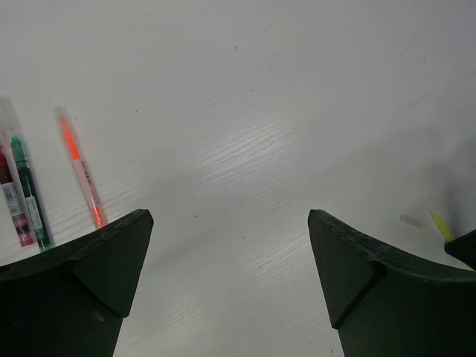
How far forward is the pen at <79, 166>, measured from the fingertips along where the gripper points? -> Around 0.105 m
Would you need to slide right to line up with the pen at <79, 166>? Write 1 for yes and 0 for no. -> 0
